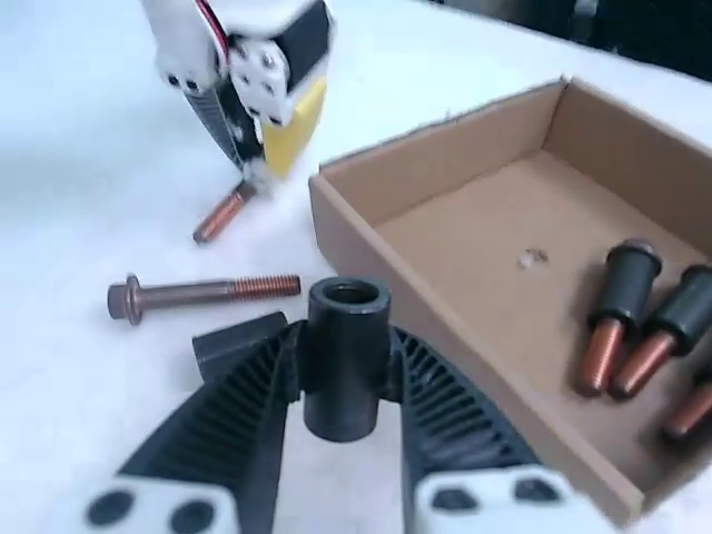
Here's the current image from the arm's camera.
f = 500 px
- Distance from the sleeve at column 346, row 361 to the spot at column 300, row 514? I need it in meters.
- 0.069 metres
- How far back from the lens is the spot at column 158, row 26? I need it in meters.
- 0.189 metres
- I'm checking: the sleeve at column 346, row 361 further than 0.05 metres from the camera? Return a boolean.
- true
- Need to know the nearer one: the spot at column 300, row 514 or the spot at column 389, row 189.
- the spot at column 300, row 514
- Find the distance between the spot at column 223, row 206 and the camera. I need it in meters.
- 0.243 metres
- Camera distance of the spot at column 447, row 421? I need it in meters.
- 0.094 metres
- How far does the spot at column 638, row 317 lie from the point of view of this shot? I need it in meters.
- 0.192 metres
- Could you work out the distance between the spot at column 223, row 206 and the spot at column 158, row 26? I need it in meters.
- 0.082 metres
